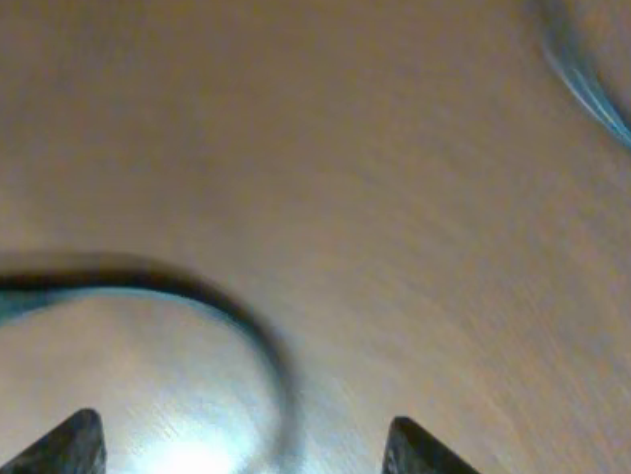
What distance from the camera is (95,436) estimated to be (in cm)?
8.1

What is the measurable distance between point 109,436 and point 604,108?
0.694 feet

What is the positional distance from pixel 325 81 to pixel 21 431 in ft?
0.559

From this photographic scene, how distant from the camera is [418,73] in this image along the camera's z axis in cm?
17.3

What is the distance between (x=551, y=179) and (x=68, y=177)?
0.163m

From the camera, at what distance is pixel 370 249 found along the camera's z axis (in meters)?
0.186

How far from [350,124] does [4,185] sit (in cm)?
11.6

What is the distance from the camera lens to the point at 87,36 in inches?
6.06

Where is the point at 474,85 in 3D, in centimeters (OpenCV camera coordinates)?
(5.0, -4.8, 17.6)

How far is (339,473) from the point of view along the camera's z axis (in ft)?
0.689

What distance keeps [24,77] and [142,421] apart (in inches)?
5.05

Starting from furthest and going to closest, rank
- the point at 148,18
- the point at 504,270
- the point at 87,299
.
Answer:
1. the point at 504,270
2. the point at 87,299
3. the point at 148,18

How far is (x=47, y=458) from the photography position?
67 millimetres

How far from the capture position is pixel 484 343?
203 millimetres

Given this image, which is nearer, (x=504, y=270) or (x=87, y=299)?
(x=87, y=299)

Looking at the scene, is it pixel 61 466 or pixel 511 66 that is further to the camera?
pixel 511 66

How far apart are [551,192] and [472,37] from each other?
0.196ft

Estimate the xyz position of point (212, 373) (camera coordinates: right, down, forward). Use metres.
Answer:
(-0.039, 0.051, 0.190)

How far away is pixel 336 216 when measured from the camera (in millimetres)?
181

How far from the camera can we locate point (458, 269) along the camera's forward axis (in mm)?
193

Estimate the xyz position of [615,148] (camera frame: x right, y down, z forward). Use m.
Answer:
(0.101, -0.030, 0.190)

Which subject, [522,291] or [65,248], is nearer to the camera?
[65,248]

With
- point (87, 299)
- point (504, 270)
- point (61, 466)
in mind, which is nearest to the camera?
point (61, 466)
